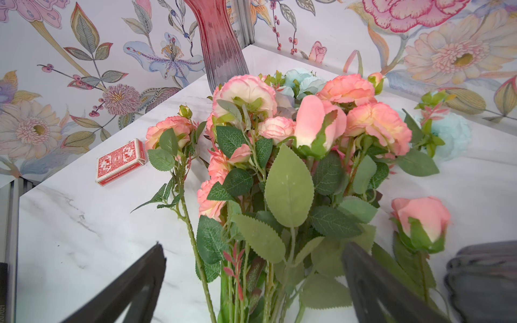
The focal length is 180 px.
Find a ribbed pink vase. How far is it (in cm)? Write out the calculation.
Position in the image: (225, 63)
Opposite edges: (201, 45), (234, 36)
Size in the image = √((234 - 201)² + (45 - 36)²) = 34 px
Physical size ≈ 6.9 cm
Depth = focal length · physical size / size in the image = 180 · 6.9 / 34 = 36.5 cm
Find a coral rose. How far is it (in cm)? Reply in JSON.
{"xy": [374, 119], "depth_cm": 20.6}
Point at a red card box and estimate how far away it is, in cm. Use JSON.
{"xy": [124, 159], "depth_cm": 37.6}
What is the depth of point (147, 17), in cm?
44.9
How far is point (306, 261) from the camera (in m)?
0.189
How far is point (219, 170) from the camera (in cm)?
21.8
